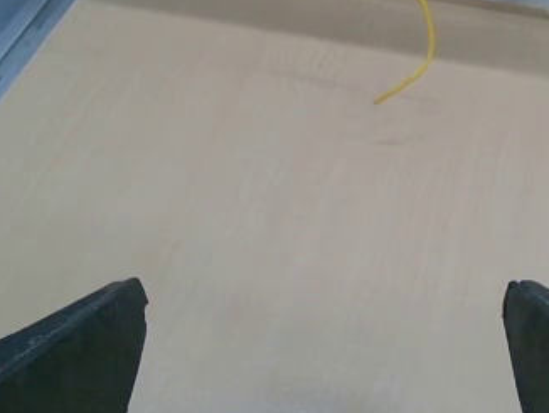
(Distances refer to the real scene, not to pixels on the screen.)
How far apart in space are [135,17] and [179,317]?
163 millimetres

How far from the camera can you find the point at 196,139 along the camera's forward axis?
28.3cm

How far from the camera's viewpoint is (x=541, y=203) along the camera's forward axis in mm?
246

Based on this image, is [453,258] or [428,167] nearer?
[453,258]

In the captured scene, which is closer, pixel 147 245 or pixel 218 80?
pixel 147 245

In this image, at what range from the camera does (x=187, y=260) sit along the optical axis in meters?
0.251

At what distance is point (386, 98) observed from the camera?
0.284 m

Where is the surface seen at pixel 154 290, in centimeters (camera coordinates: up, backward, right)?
(-3.1, -24.5, -4.3)

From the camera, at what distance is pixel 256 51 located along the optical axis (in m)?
0.308

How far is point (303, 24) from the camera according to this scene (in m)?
0.315

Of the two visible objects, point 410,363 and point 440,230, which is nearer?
point 410,363

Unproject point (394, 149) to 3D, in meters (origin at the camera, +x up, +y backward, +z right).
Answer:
(0.024, -0.268, 0.050)

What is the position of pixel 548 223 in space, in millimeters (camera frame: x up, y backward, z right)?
(-6, -241, 104)

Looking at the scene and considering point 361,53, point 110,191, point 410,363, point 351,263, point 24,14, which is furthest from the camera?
point 24,14

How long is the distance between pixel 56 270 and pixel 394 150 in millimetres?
139

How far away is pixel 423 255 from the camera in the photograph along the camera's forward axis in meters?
0.241

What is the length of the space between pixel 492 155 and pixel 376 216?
2.20 inches

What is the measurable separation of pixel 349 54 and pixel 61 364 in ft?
0.728

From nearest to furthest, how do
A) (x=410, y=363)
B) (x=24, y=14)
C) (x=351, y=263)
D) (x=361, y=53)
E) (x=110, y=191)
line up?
(x=410, y=363), (x=351, y=263), (x=110, y=191), (x=361, y=53), (x=24, y=14)

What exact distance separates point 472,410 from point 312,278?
2.85 inches

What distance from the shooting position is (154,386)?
22.5cm

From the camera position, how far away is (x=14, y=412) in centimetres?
9.8

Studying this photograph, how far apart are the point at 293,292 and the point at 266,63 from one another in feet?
0.380
